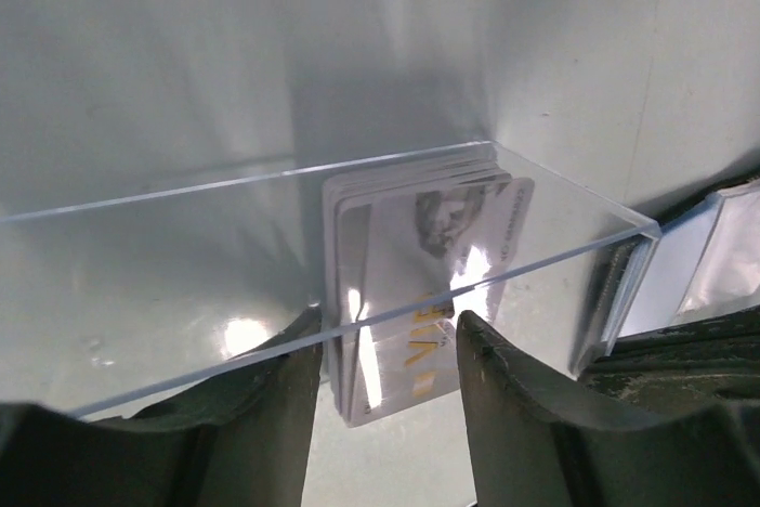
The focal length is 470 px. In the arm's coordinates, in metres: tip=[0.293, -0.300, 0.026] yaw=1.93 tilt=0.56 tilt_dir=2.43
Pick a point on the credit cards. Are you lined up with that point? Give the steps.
Credit cards: at (423, 272)
Spot straight below the gripper: (387, 320)
Offset right in the picture ≈ 0.011 m
Offset up in the picture ≈ 0.018 m
Picture right, in the arm's axes = (cos(yaw), sin(yaw)) = (cos(1.93), sin(1.93)) = (-0.352, 0.936)
Picture up, in the arm's axes = (-sin(yaw), cos(yaw)) = (-0.936, -0.352)
Move = offset right × picture right + offset up × picture up = 0.011 × (-0.352, 0.936) + 0.018 × (-0.936, -0.352) = (-0.021, 0.004) m
Target = tip + move = (0.293, -0.300) + (-0.021, 0.004) = (0.272, -0.296) m
Length of the move = √((-0.021)² + 0.004²) = 0.021 m
Lined up (within 0.02 m)? 0.021 ≥ 0.02, so no
